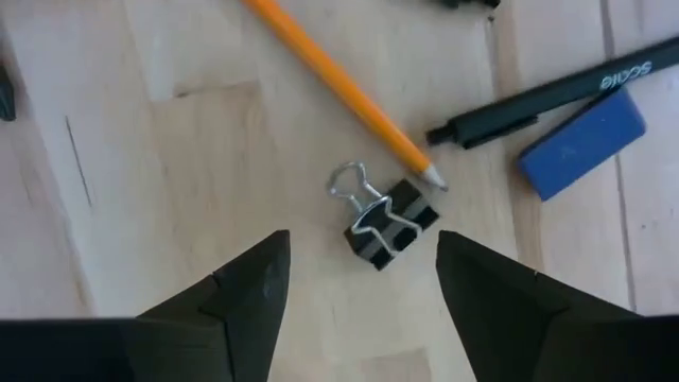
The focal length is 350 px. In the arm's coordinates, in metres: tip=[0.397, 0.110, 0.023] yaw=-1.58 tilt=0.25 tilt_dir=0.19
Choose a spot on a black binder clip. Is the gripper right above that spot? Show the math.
Black binder clip: at (387, 225)
Spot straight below the gripper: (368, 233)
Offset right in the picture: about 0.007 m
Offset up in the picture: about 0.003 m
Picture right, in the arm's axes = (cos(yaw), sin(yaw)) = (cos(-1.58), sin(-1.58)) = (-0.009, -1.000)
Picture up, in the arm's axes = (-sin(yaw), cos(yaw)) = (1.000, -0.009)
Move = offset right * picture right + offset up * picture up = 0.007 * (-0.009, -1.000) + 0.003 * (1.000, -0.009) = (0.003, -0.007) m
Target = tip + move = (0.397, 0.110) + (0.003, -0.007) = (0.400, 0.103) m
Distance to move = sqrt(0.003^2 + (-0.007)^2) = 0.008 m
Lined up (within 0.02 m)? 0.008 < 0.02, so yes
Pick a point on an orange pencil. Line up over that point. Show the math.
Orange pencil: at (340, 90)
Spot straight below the gripper: (368, 233)
Offset right in the picture: about -0.010 m
Offset up in the picture: about 0.053 m
Picture right, in the arm's axes = (cos(yaw), sin(yaw)) = (cos(-1.58), sin(-1.58)) = (-0.009, -1.000)
Picture up, in the arm's axes = (-sin(yaw), cos(yaw)) = (1.000, -0.009)
Move = offset right * picture right + offset up * picture up = -0.010 * (-0.009, -1.000) + 0.053 * (1.000, -0.009) = (0.053, 0.010) m
Target = tip + move = (0.397, 0.110) + (0.053, 0.010) = (0.450, 0.120) m
Distance to move = sqrt(0.053^2 + 0.010^2) = 0.054 m
Already lined up (within 0.02 m)? 0.054 >= 0.02, so no
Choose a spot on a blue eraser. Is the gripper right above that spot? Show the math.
Blue eraser: at (582, 143)
Spot straight below the gripper: (368, 233)
Offset right in the picture: about 0.081 m
Offset up in the picture: about 0.034 m
Picture right, in the arm's axes = (cos(yaw), sin(yaw)) = (cos(-1.58), sin(-1.58)) = (-0.009, -1.000)
Picture up, in the arm's axes = (-sin(yaw), cos(yaw)) = (1.000, -0.009)
Move = offset right * picture right + offset up * picture up = 0.081 * (-0.009, -1.000) + 0.034 * (1.000, -0.009) = (0.033, -0.081) m
Target = tip + move = (0.397, 0.110) + (0.033, -0.081) = (0.430, 0.029) m
Distance to move = sqrt(0.033^2 + (-0.081)^2) = 0.087 m
Lined up (within 0.02 m)? 0.087 >= 0.02, so no
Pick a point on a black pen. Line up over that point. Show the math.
Black pen: at (561, 96)
Spot straight below the gripper: (368, 233)
Offset right in the picture: about 0.071 m
Offset up in the picture: about 0.052 m
Picture right, in the arm's axes = (cos(yaw), sin(yaw)) = (cos(-1.58), sin(-1.58)) = (-0.009, -1.000)
Picture up, in the arm's axes = (-sin(yaw), cos(yaw)) = (1.000, -0.009)
Move = offset right * picture right + offset up * picture up = 0.071 * (-0.009, -1.000) + 0.052 * (1.000, -0.009) = (0.051, -0.071) m
Target = tip + move = (0.397, 0.110) + (0.051, -0.071) = (0.448, 0.039) m
Distance to move = sqrt(0.051^2 + (-0.071)^2) = 0.087 m
Already lined up (within 0.02 m)? 0.087 >= 0.02, so no
